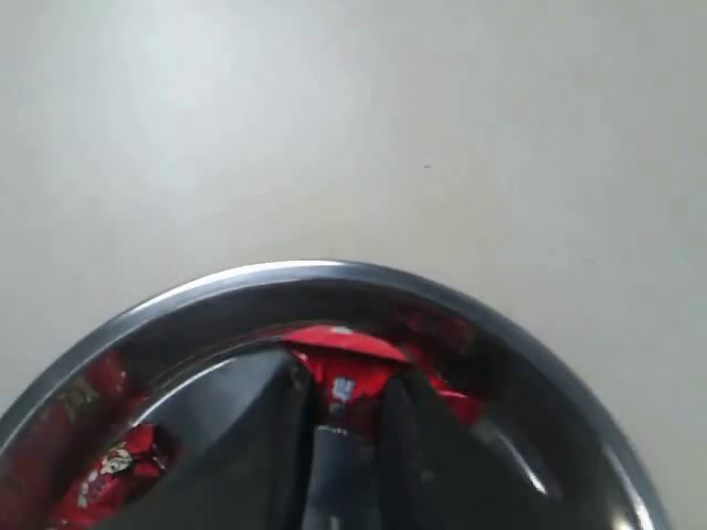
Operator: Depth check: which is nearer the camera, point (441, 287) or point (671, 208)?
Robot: Point (441, 287)
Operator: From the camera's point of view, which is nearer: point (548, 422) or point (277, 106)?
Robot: Point (548, 422)
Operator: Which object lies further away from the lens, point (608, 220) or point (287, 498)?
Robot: Point (608, 220)
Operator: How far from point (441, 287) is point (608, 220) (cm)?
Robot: 8.7 cm
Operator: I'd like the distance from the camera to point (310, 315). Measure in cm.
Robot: 19.3 cm
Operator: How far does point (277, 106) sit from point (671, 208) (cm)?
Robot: 16.8 cm
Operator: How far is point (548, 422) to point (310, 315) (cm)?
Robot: 8.8 cm
